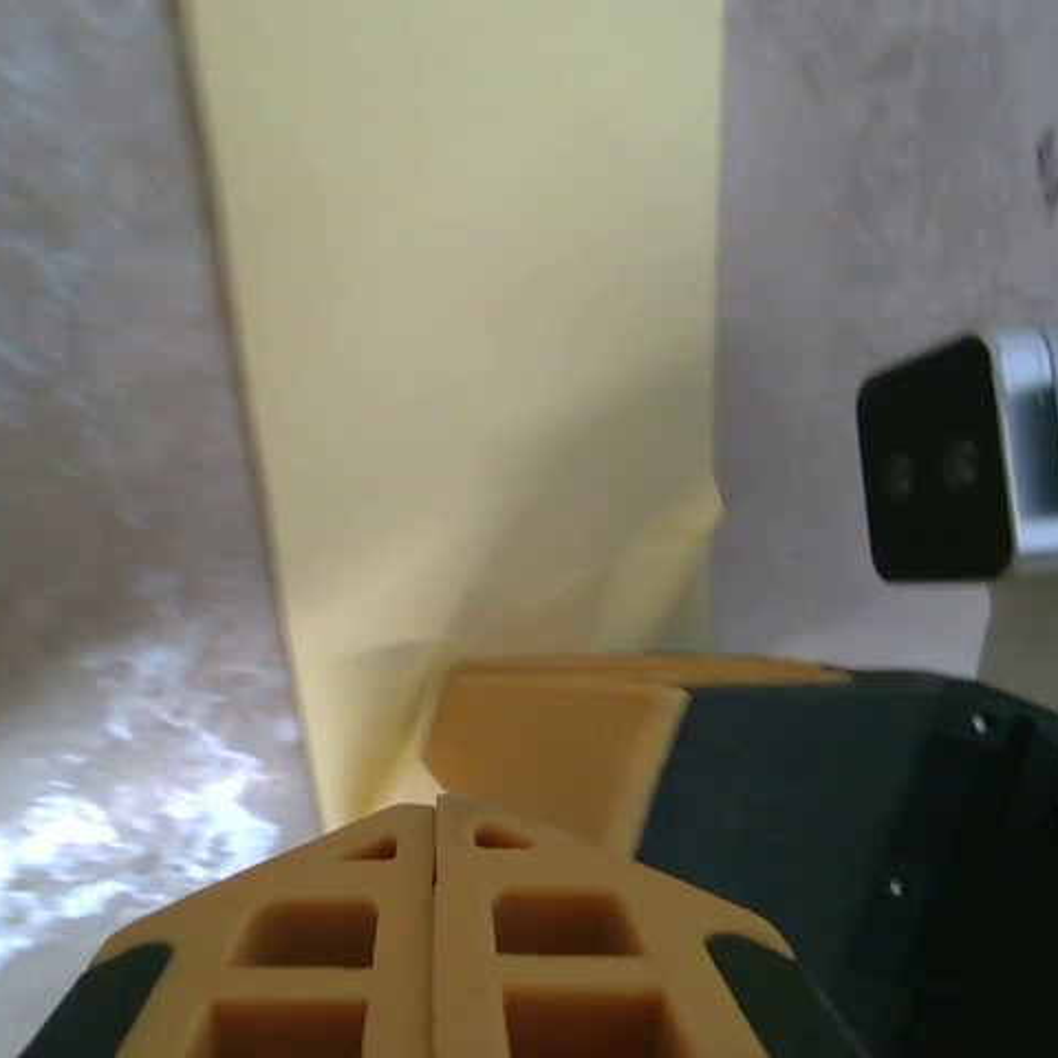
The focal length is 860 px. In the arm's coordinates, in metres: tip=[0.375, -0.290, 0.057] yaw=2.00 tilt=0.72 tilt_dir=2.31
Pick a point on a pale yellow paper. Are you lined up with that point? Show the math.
Pale yellow paper: pixel (463, 186)
Spot straight below the gripper: (262, 714)
Error right in the image ≈ 0.033 m
Error up in the image ≈ 0.073 m
Image right, in the arm's axes = (cos(yaw), sin(yaw)) = (cos(2.00), sin(2.00)) = (-0.416, 0.909)
Image up, in the arm's axes = (-sin(yaw), cos(yaw)) = (-0.909, -0.416)
Move = error right × image right + error up × image up = 0.033 × (-0.416, 0.909) + 0.073 × (-0.909, -0.416) = (-0.080, 0.000) m
Goal = tip + move = (0.375, -0.290) + (-0.080, 0.000) = (0.295, -0.290) m
Length of the move = √((-0.080)² + 0.000²) = 0.080 m
Lined up (within 0.02 m)? 0.080 ≥ 0.02, so no
